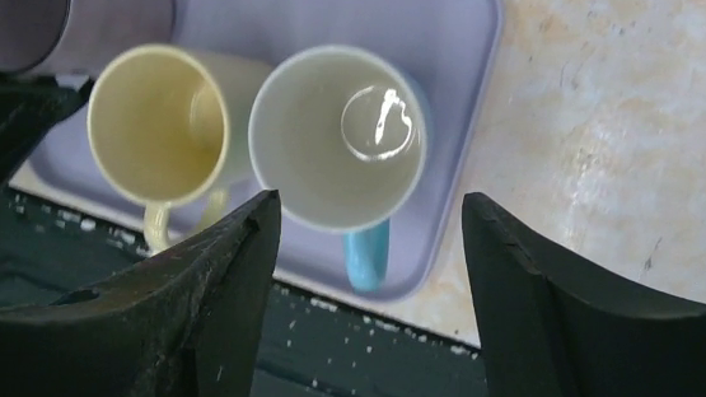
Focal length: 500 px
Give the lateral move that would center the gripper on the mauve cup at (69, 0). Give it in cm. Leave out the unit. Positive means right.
-15.8
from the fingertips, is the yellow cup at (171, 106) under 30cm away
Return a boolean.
true
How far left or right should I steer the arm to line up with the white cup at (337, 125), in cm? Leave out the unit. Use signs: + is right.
-2.6
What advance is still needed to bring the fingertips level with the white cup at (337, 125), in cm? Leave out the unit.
12.9
